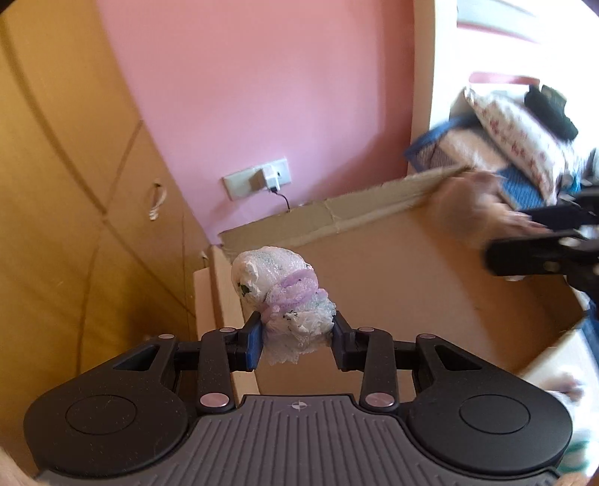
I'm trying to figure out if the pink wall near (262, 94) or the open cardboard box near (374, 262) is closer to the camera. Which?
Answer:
the open cardboard box
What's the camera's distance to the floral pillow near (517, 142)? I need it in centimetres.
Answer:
45.3 centimetres
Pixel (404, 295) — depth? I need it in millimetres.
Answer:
237 millimetres
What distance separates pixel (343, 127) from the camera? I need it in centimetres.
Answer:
64.6 centimetres
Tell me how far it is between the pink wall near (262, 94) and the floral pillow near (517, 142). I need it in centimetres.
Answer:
58.9 centimetres
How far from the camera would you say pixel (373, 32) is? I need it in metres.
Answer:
0.456 metres
